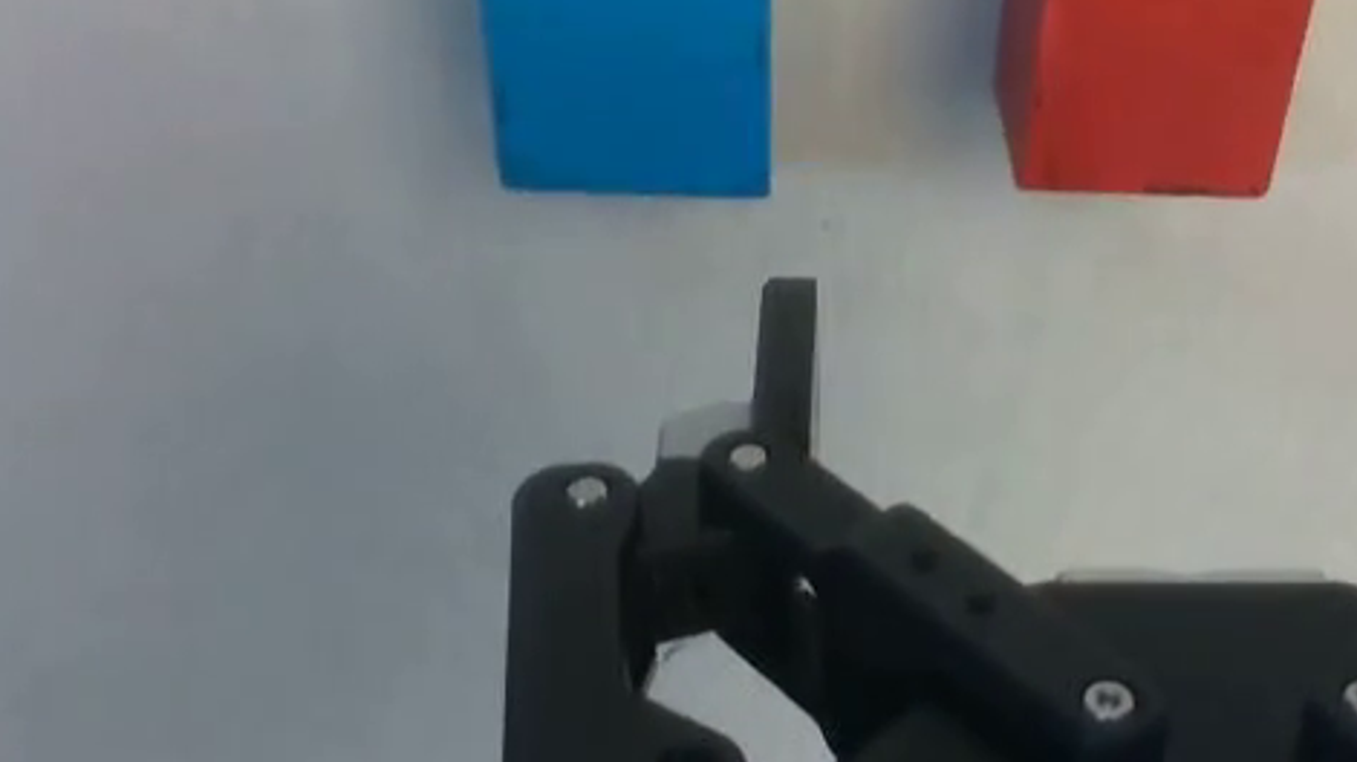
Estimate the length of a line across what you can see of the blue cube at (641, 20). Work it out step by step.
Physical span ≈ 4.9 cm
Endpoints: (483, 20), (769, 20)
Span in pixels = 769 − 483 = 286 px
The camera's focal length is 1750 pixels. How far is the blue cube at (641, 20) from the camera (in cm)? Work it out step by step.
Distance from the camera = focal length × physical span ÷ span in pixels = 1750 × 4.9 ÷ 286 = 30.0 cm
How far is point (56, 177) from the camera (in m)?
0.37
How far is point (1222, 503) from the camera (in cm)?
44.4
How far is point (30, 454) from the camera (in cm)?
41.4
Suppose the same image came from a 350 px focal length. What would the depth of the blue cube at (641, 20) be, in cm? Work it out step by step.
Distance from the camera = focal length × physical span ÷ span in pixels = 350 × 4.9 ÷ 286 = 6.0 cm
